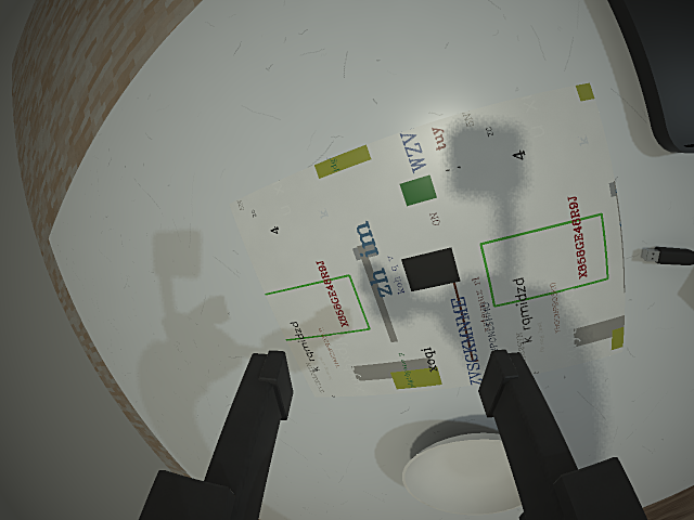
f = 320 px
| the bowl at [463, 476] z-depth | 28 centimeters |
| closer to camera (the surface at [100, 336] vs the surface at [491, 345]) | the surface at [491, 345] |
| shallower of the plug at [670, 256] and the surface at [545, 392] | the plug at [670, 256] |
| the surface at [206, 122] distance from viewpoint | 25 centimeters |
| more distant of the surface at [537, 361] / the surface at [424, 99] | the surface at [537, 361] |
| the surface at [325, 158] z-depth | 22 centimeters |
